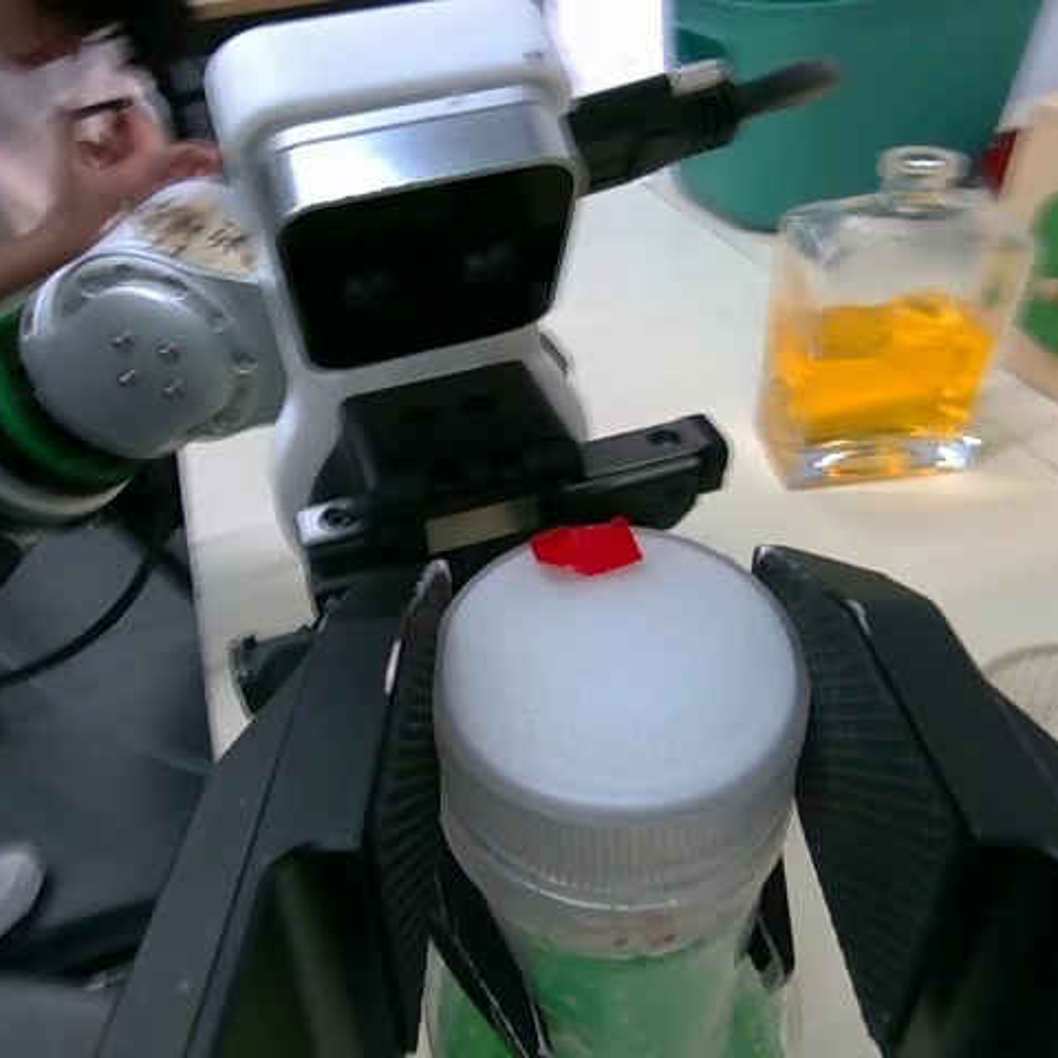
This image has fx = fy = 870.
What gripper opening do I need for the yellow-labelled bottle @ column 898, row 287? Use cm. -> Something like 9.6 cm.
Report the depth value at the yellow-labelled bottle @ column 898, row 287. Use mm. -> Close to 354 mm.
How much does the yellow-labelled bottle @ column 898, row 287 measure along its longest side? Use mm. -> 143 mm.
